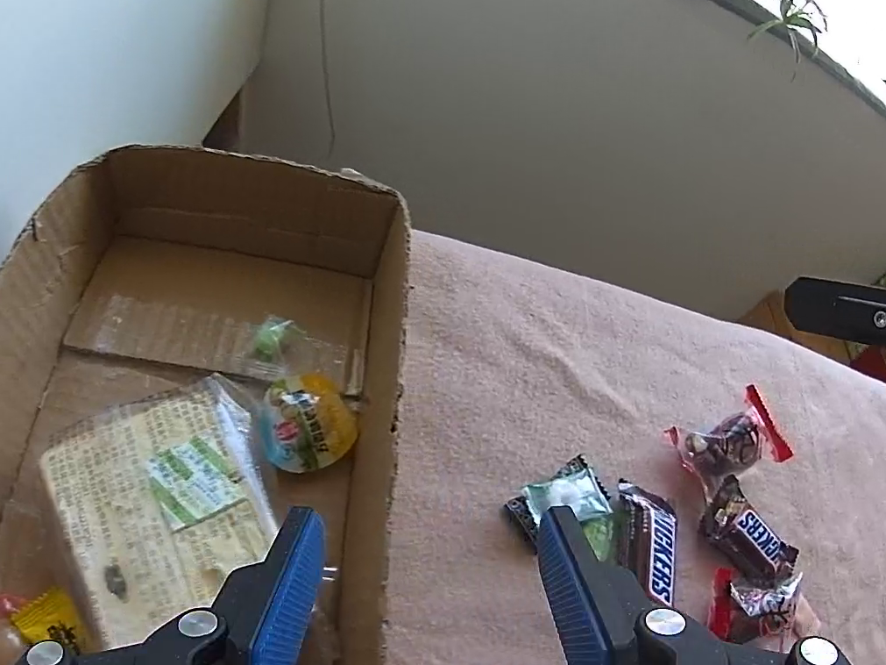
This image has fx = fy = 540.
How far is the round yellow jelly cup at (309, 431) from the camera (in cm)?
22.8
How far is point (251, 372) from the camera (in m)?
0.236
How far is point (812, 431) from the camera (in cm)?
33.6
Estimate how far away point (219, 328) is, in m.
0.244
